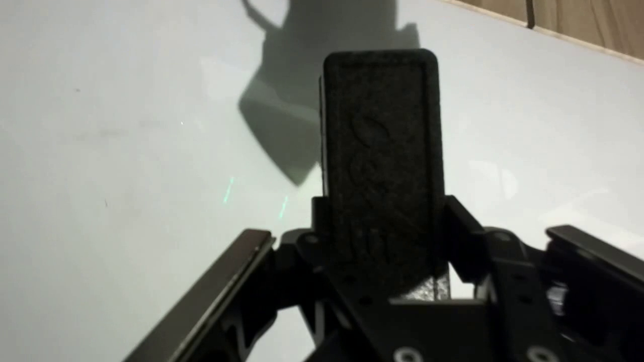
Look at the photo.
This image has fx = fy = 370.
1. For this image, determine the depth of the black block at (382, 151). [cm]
approximately 15.0 cm
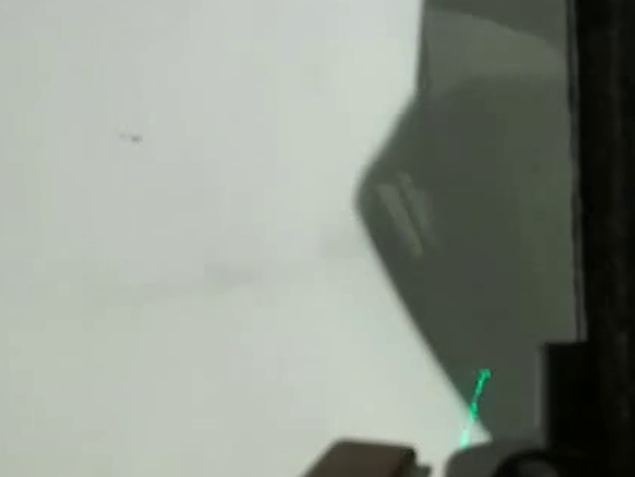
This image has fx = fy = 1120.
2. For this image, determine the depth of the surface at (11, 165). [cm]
approximately 32.9 cm
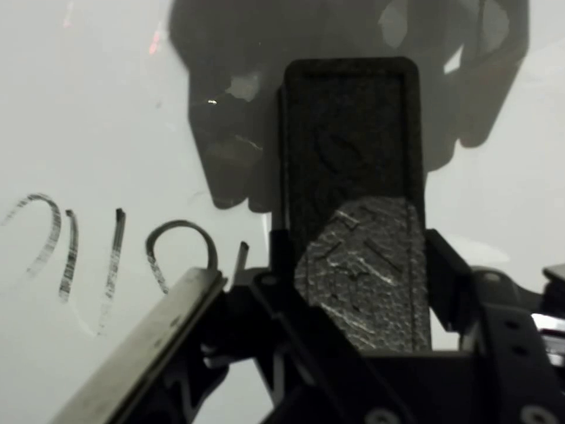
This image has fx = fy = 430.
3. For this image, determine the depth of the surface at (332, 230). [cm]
approximately 14.4 cm
